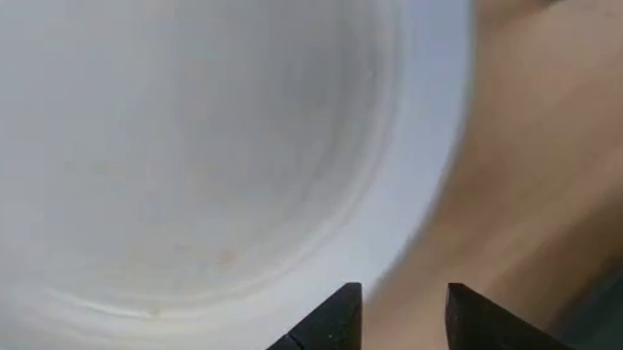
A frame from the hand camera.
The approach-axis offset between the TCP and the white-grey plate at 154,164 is four centimetres.
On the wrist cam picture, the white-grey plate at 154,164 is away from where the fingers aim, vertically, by three centimetres up.
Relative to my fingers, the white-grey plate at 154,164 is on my left.
